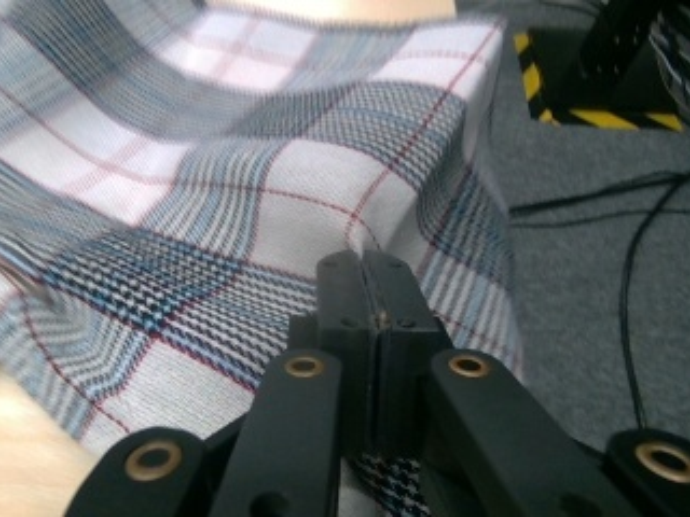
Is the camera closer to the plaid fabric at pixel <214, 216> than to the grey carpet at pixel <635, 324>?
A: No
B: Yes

B: Yes

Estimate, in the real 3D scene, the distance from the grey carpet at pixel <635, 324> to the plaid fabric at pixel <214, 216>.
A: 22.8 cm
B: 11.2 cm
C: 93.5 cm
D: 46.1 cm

C: 93.5 cm

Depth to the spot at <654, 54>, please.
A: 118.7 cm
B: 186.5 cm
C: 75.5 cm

A: 118.7 cm

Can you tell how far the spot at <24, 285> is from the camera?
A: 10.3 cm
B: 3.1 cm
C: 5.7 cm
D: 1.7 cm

A: 10.3 cm

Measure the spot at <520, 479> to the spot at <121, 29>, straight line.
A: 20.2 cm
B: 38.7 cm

A: 20.2 cm

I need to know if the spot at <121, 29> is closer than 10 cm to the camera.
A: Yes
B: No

B: No

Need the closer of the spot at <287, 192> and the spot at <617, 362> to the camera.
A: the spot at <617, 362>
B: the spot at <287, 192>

B: the spot at <287, 192>

